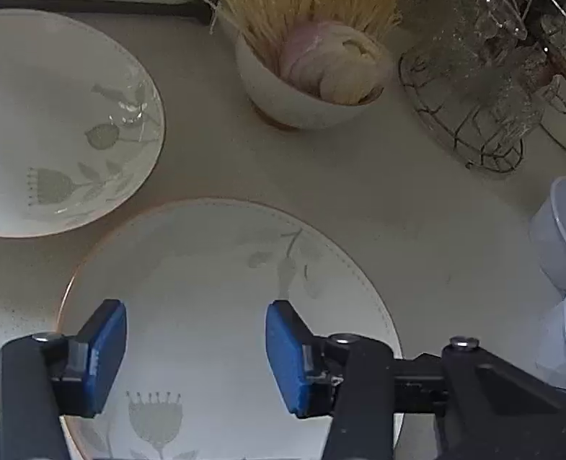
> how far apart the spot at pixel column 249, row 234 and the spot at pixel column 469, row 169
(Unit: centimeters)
Around 27.7 centimeters.
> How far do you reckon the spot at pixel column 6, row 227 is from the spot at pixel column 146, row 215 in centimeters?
Around 7.8 centimeters.
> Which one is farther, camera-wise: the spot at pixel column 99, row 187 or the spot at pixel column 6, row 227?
The spot at pixel column 99, row 187.
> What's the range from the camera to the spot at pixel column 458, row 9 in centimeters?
Around 44.8 centimeters.
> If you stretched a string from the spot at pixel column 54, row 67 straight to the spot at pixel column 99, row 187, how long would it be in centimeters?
Around 10.3 centimeters.
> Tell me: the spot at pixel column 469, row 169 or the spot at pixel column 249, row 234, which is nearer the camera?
The spot at pixel column 249, row 234.
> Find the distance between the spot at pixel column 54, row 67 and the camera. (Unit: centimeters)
Around 33.7 centimeters.
